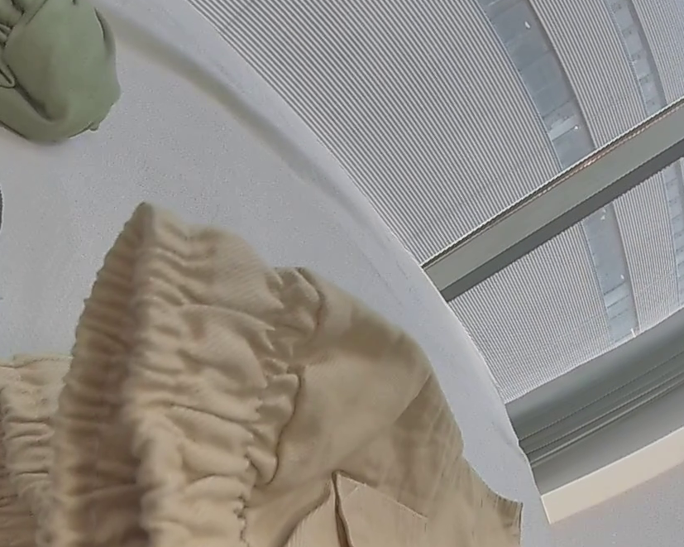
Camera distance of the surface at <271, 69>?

113.1 centimetres

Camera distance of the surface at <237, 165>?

33.0 centimetres

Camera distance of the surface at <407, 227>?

147.6 centimetres

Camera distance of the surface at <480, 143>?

136.5 centimetres

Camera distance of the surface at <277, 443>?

6.7 centimetres

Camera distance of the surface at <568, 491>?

177.0 centimetres

